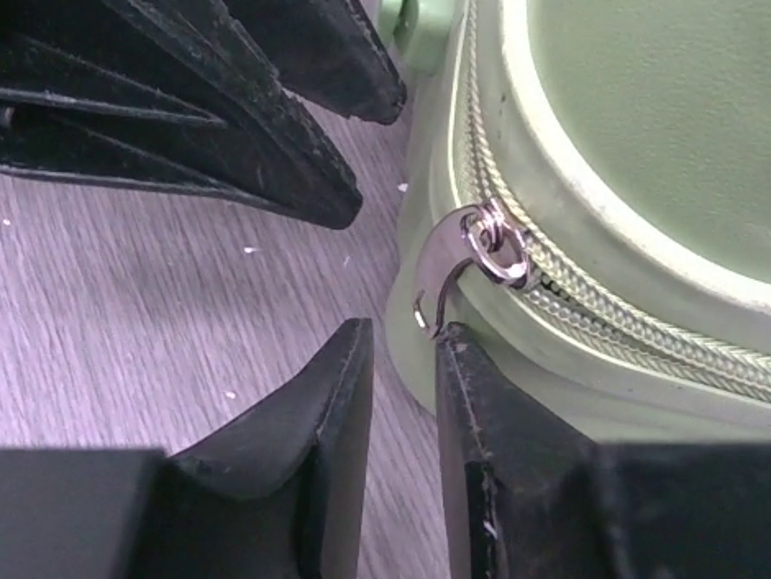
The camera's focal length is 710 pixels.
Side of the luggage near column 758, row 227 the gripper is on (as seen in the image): left
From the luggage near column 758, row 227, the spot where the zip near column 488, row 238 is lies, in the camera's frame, 0.031 meters left, 0.001 meters down and 0.023 meters forward.
